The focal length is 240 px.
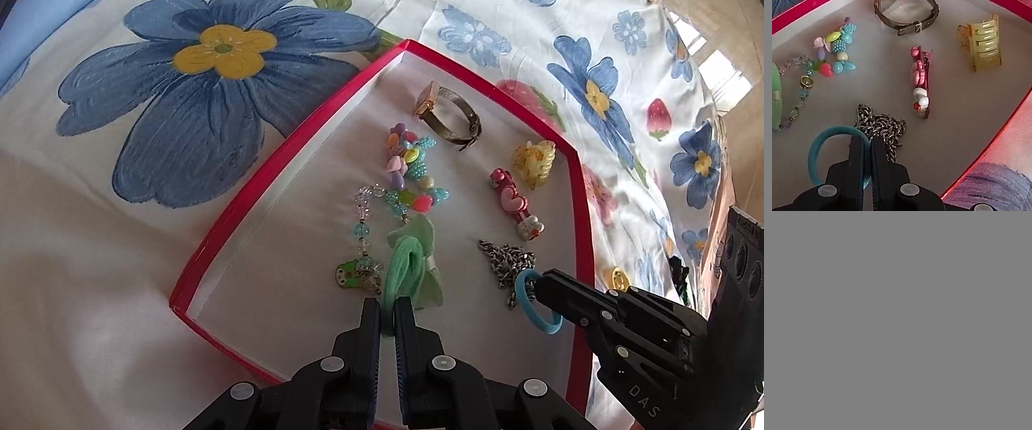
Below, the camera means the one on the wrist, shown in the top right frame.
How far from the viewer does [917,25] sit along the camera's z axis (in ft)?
0.661

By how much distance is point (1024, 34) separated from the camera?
7.57 inches

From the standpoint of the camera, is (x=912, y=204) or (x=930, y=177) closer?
(x=912, y=204)

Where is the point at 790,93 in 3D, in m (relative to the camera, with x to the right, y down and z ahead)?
(-0.088, -0.008, 0.176)

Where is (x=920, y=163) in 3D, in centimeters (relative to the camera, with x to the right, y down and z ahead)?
(1.2, 3.5, 14.2)

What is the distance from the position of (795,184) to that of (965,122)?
0.384ft

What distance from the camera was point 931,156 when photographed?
0.474 feet

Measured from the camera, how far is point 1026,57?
0.179m

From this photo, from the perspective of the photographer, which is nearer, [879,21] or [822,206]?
[822,206]

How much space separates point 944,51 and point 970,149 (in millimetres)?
84

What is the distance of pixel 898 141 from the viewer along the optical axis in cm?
15.2

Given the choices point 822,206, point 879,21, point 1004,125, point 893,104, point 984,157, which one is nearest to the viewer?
point 822,206

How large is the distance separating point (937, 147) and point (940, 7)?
14.0 centimetres

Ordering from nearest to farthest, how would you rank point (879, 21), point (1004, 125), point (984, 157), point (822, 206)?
point (822, 206) < point (1004, 125) < point (984, 157) < point (879, 21)

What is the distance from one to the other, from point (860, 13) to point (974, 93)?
0.139 meters

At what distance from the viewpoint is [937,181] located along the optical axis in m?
0.136

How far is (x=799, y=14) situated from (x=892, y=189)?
0.663ft

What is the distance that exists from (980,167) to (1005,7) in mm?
150

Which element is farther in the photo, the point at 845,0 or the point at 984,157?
the point at 845,0

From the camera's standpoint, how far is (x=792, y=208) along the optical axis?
6.6 cm

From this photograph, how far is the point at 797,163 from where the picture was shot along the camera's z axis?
146 mm

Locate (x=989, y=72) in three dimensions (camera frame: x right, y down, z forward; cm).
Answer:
(6.8, -2.3, 17.5)

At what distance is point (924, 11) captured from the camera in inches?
8.59
